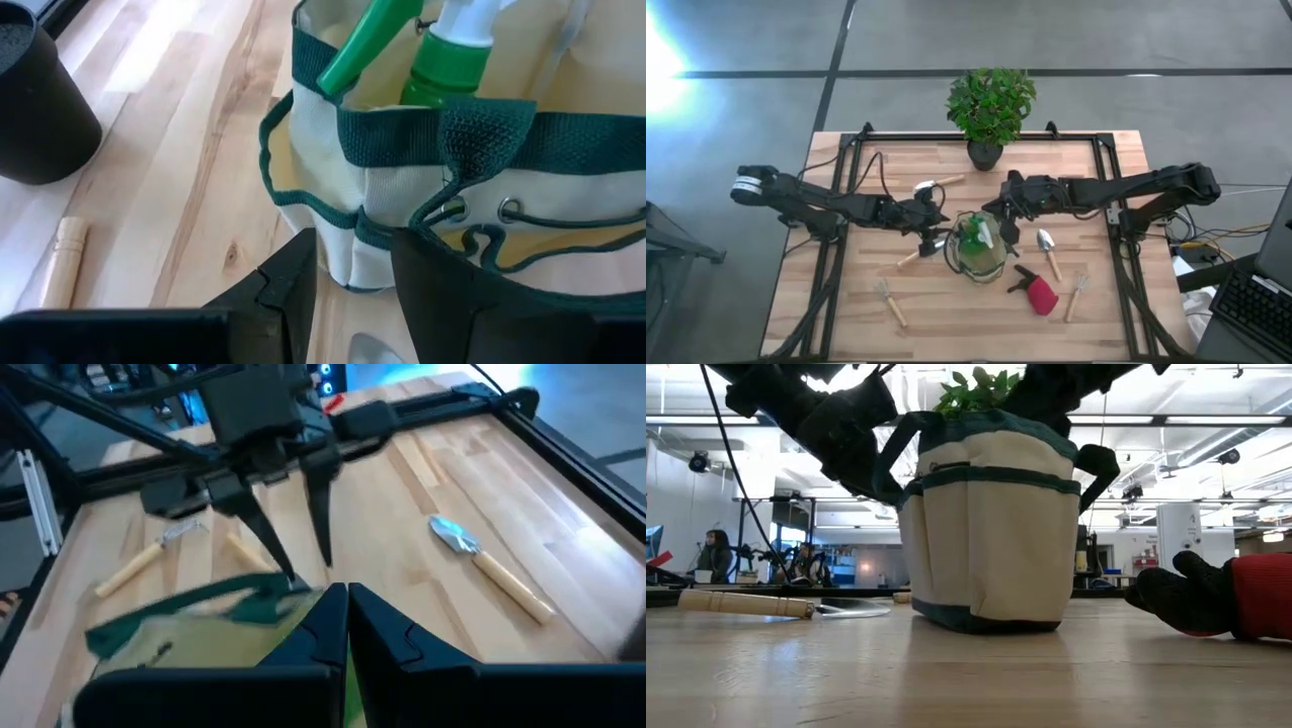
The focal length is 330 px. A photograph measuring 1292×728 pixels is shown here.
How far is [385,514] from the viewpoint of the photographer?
0.443 meters

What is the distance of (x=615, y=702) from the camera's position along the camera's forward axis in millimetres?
36

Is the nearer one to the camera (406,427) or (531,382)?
(406,427)

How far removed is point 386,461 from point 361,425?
306mm

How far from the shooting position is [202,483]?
23.2 centimetres

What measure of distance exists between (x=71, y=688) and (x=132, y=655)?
0.219 m

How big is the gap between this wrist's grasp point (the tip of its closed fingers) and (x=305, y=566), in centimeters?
29.6

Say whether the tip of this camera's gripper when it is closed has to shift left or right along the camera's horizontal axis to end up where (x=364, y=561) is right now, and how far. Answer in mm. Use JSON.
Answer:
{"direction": "right", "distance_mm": 41}

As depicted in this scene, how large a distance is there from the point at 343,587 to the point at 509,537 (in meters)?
0.363

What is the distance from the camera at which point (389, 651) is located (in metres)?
0.066

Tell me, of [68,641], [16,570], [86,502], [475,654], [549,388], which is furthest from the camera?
[549,388]

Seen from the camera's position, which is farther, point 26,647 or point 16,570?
point 16,570

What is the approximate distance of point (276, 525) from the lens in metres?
0.458

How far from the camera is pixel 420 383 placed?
65.2 centimetres

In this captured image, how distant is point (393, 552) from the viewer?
0.400 metres

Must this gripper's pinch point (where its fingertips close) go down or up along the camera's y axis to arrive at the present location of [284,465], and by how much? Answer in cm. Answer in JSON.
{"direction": "up", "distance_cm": 7.4}

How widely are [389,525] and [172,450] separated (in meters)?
0.358

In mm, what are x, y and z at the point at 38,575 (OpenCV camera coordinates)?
(-390, 44, 450)

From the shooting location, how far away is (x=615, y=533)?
375 mm

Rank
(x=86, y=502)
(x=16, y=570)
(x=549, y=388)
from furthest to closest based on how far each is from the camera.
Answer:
(x=549, y=388)
(x=86, y=502)
(x=16, y=570)

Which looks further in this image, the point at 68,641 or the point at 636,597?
the point at 68,641

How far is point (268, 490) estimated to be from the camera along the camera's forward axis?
0.511m

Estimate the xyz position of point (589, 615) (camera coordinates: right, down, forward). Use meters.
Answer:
(0.260, 0.070, 0.316)

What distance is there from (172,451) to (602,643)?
59.1 centimetres

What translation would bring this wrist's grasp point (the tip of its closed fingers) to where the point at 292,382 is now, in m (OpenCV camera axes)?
(-0.026, -0.105, 0.067)

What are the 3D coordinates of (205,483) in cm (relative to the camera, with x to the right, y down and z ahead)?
(-8.1, -4.3, 23.1)

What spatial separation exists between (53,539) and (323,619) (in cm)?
56.3
